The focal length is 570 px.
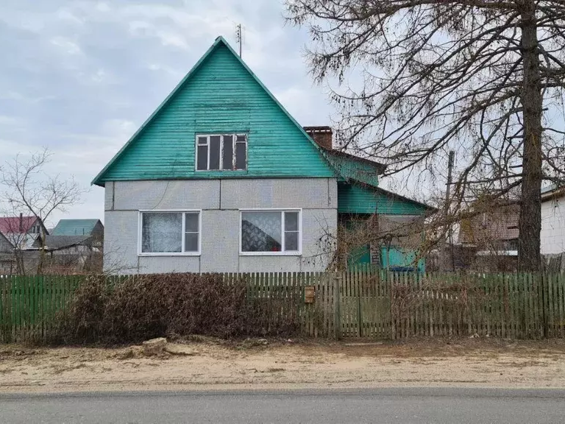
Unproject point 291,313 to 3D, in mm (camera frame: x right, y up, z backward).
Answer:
(192, -2094, -11763)

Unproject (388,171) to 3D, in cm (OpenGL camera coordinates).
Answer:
(238, 92, -1277)

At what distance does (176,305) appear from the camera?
11472 millimetres

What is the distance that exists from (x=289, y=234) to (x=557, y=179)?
7338mm

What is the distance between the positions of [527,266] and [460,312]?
2374 mm

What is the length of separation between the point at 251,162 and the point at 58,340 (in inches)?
285

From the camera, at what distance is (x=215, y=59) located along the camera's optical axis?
56.4ft

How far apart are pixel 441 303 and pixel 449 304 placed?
0.48 feet

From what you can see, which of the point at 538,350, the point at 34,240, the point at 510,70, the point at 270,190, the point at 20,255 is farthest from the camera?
the point at 34,240

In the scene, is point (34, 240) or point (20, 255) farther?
point (34, 240)

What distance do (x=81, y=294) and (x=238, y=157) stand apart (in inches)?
262

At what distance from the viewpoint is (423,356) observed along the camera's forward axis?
401 inches

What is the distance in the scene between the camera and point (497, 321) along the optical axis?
11.4m

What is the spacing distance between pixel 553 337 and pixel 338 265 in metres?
4.72

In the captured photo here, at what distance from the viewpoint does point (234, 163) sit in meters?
16.7

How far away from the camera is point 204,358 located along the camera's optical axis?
10191 mm

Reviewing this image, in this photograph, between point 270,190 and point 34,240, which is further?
point 34,240

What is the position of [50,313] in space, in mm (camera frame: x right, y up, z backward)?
(-4686, -2061, -11821)

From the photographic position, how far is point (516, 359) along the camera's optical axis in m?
9.71

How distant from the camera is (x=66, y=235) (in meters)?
72.1

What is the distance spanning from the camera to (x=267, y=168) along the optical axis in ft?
54.1

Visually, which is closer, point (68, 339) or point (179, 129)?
point (68, 339)

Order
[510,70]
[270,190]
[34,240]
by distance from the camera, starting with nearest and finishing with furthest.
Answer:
[510,70]
[270,190]
[34,240]
